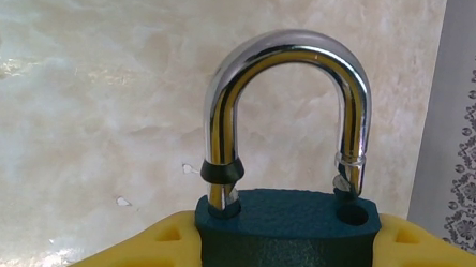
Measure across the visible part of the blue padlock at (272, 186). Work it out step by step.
Real span ~ 3.0 cm
Edges: (209, 186), (360, 186)
Span in pixels = 360 - 209 = 151 px
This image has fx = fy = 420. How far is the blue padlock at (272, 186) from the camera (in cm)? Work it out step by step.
Distance = focal length * real span / span in pixels = 420 * 3.0 / 151 = 8.3 cm
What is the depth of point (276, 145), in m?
0.377
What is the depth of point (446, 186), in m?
0.679
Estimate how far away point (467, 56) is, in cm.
68.0
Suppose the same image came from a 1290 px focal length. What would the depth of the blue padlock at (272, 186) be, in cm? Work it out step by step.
Distance = focal length * real span / span in pixels = 1290 * 3.0 / 151 = 25.6 cm
